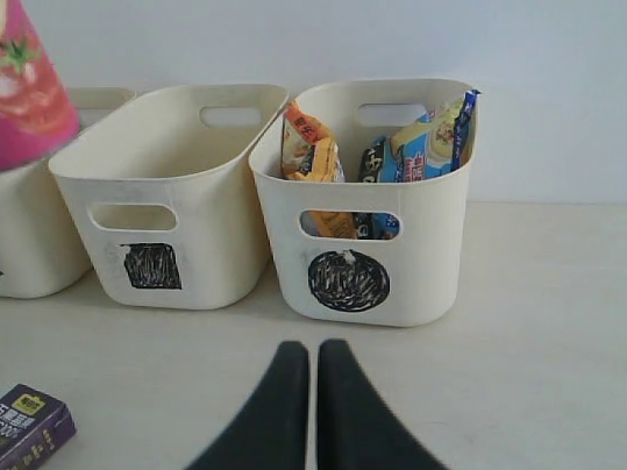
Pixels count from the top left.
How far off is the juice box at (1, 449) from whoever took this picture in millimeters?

383 mm

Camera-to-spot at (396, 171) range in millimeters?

556 mm

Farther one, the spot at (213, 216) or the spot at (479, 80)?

The spot at (479, 80)

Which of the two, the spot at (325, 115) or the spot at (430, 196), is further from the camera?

The spot at (325, 115)

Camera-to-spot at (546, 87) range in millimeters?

571 mm

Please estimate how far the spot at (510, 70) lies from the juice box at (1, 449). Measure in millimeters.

536 mm

